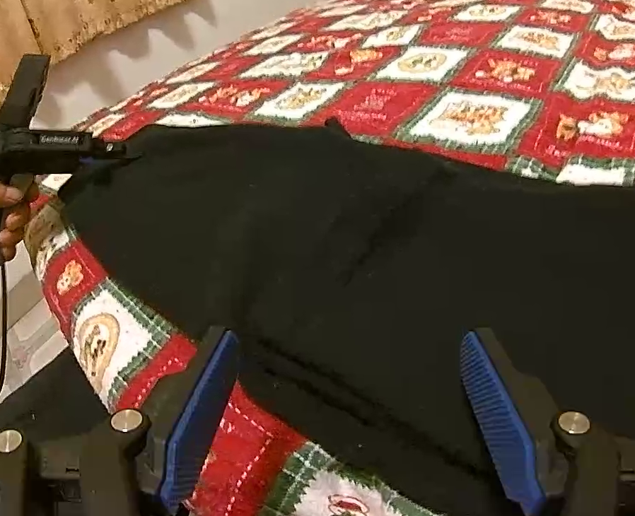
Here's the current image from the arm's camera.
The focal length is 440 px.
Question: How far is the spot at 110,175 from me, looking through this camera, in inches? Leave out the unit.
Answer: 14.8

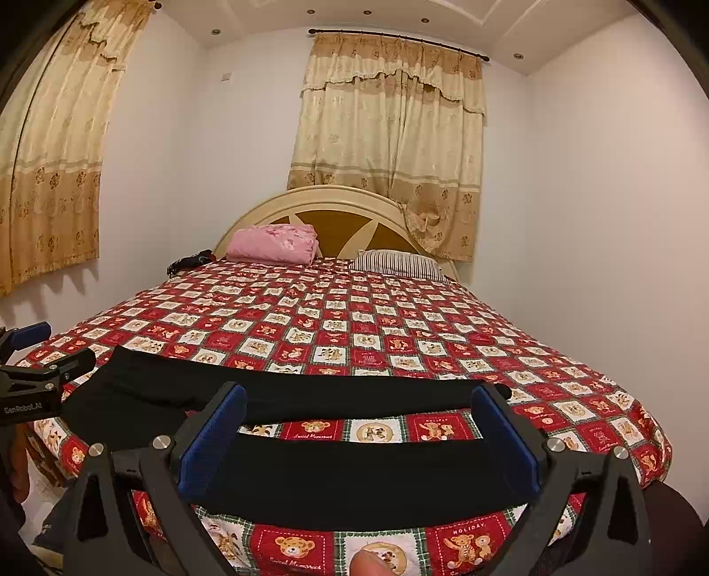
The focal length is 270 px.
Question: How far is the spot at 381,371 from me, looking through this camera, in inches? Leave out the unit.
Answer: 23.2

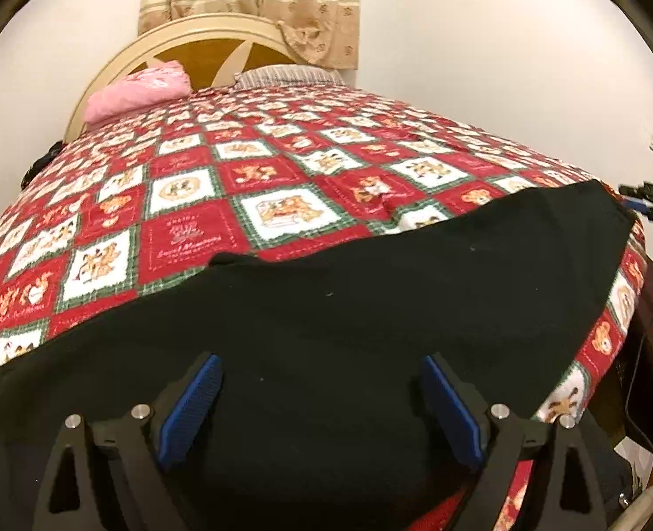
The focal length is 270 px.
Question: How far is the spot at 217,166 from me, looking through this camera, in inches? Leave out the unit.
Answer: 12.4

